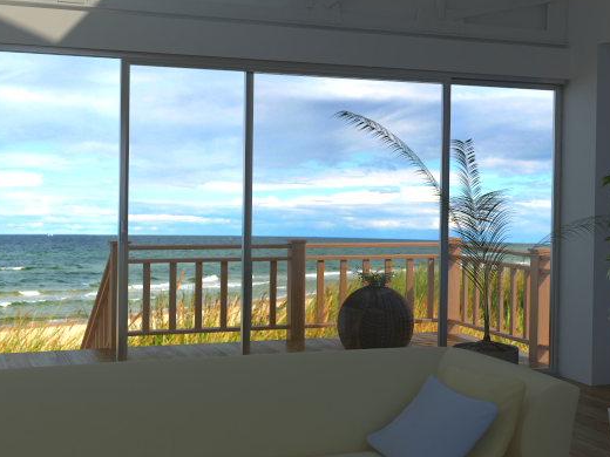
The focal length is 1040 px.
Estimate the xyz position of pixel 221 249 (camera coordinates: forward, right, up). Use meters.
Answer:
(6.15, -0.48, -0.12)

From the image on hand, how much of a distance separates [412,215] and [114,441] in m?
3.40

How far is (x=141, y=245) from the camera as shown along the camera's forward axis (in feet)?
19.7

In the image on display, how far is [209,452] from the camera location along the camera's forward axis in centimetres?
358

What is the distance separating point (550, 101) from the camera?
6.88m

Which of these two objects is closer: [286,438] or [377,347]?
[286,438]

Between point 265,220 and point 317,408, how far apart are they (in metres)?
2.61

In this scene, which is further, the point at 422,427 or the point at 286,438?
the point at 286,438

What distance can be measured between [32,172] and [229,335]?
264 inches

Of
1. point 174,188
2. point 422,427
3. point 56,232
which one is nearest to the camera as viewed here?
point 422,427

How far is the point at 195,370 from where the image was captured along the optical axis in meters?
3.70

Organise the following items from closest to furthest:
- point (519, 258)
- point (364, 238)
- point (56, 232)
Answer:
point (364, 238)
point (519, 258)
point (56, 232)

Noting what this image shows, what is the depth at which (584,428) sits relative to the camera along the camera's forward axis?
5456mm

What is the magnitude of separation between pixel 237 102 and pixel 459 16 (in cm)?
156

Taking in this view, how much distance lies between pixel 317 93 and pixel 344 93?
174mm

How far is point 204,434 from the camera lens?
358 centimetres

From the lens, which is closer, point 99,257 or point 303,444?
point 303,444

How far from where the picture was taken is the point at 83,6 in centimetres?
579

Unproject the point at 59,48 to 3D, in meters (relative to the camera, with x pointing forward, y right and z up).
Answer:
(5.77, -1.33, 0.98)

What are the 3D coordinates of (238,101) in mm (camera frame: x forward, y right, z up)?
(6138, -385, 747)

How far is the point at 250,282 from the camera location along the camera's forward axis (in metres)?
6.22

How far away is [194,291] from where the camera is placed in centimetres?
611

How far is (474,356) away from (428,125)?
2922mm
